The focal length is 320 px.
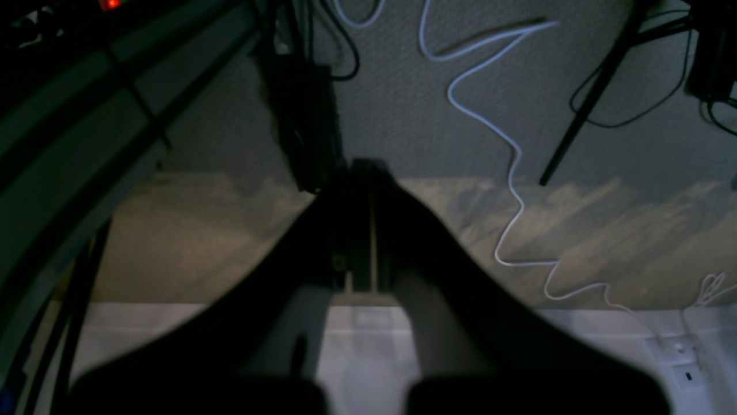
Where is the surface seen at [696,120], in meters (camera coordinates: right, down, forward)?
(0.586, -0.156, 0.555)

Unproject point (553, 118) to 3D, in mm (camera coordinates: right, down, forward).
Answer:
(321, -156, 550)

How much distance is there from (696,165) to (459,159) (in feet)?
1.591

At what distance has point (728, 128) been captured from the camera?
565mm

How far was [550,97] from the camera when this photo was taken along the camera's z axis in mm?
524

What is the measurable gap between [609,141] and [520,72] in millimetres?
242

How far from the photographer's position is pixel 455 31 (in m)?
0.453

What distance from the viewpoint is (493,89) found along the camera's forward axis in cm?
51.3

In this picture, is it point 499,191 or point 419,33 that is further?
point 499,191

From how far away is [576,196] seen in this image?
0.674m

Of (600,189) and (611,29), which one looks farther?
(600,189)

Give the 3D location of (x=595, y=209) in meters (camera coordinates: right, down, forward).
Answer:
(0.504, 0.004, 0.702)

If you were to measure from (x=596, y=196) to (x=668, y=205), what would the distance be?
0.184 meters

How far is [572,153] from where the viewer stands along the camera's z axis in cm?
59.9

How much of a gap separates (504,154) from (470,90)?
6.15 inches

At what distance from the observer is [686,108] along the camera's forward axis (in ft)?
1.763

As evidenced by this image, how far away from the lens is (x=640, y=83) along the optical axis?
509 mm

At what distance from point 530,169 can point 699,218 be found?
0.480 meters

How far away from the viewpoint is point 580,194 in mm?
671

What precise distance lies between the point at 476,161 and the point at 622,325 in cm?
76.6
